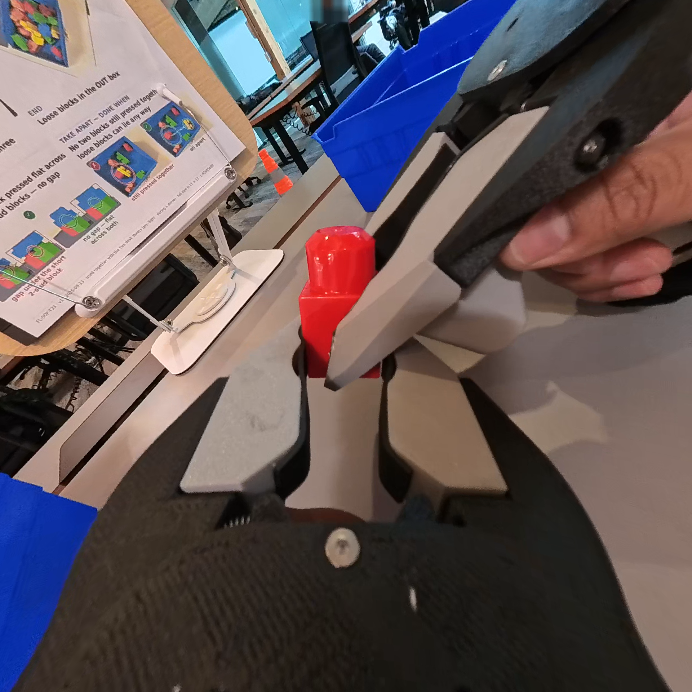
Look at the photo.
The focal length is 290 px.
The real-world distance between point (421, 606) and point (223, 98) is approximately 45cm.
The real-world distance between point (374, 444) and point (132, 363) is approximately 47cm.
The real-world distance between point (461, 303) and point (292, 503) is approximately 16cm.
